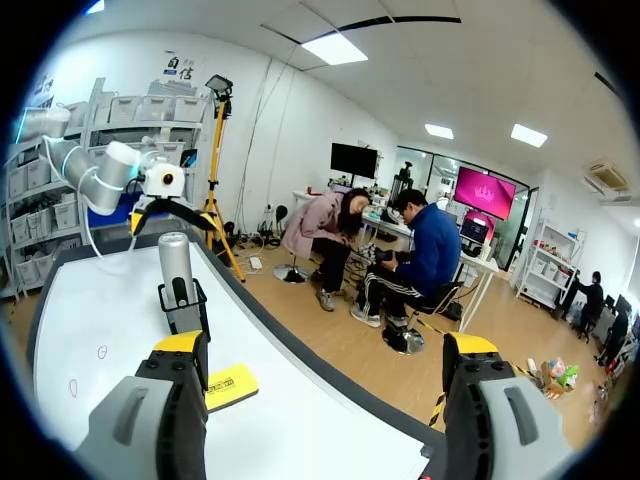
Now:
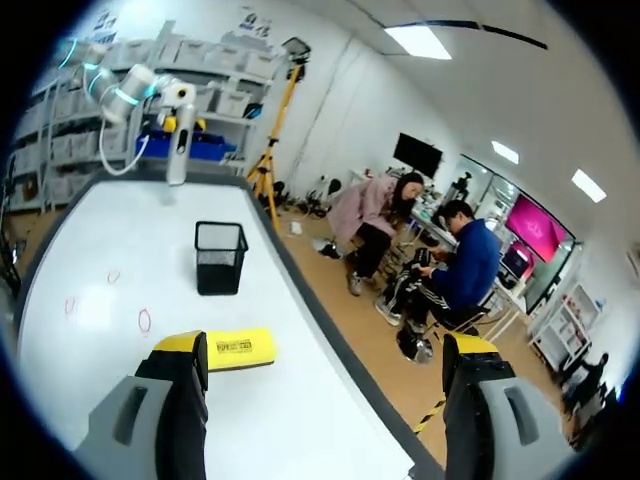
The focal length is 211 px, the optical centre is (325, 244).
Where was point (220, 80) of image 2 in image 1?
[153, 133]
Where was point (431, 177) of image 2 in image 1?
[372, 177]
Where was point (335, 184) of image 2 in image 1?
[281, 210]
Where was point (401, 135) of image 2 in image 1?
[334, 145]
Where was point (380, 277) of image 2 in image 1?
[349, 286]
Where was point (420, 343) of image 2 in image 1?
[407, 335]
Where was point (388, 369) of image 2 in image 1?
[384, 369]
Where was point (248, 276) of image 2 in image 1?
[216, 323]
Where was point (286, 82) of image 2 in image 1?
[215, 121]
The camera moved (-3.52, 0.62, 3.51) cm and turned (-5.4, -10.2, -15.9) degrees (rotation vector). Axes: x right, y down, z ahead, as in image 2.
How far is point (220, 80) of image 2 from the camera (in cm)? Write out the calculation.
Same point in image 1: (153, 133)
Lens distortion: too large to triangulate
Estimated depth ≈ 130.2 cm
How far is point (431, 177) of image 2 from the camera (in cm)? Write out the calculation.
Same point in image 1: (372, 177)
Lens distortion: too large to triangulate
Estimated depth ≈ 211.8 cm
